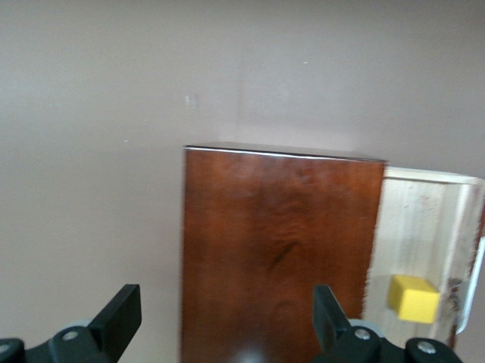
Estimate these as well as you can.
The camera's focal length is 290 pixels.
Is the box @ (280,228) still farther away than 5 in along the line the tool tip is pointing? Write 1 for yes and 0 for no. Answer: 1
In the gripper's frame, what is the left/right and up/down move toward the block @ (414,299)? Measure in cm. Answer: Move 26 cm to the right and 13 cm down.
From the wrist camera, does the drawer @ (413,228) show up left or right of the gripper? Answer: Easy: right.
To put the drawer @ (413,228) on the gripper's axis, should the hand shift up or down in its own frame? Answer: Go down.
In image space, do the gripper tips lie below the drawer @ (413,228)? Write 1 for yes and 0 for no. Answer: 1.
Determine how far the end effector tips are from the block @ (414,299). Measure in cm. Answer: Approximately 38 cm.
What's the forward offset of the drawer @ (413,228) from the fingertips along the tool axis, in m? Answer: The drawer @ (413,228): 0.31 m.
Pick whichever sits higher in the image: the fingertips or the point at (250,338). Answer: The fingertips are higher in the image.
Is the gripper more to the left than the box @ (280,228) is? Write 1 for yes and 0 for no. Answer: 1
